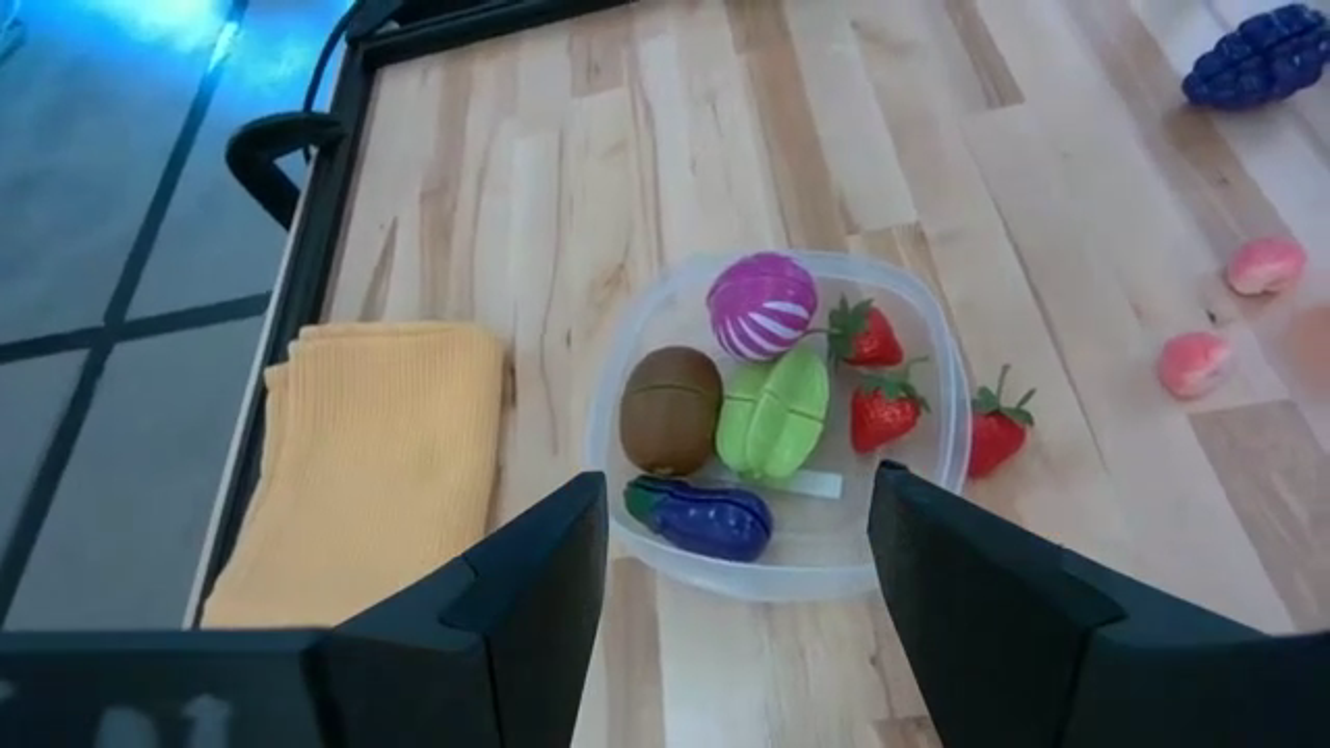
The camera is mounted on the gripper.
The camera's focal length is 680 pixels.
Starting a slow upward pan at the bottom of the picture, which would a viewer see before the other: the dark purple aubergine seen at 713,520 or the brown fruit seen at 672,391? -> the dark purple aubergine
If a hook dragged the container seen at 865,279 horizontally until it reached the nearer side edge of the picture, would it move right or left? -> right
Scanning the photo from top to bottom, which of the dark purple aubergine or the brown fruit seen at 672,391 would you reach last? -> the dark purple aubergine
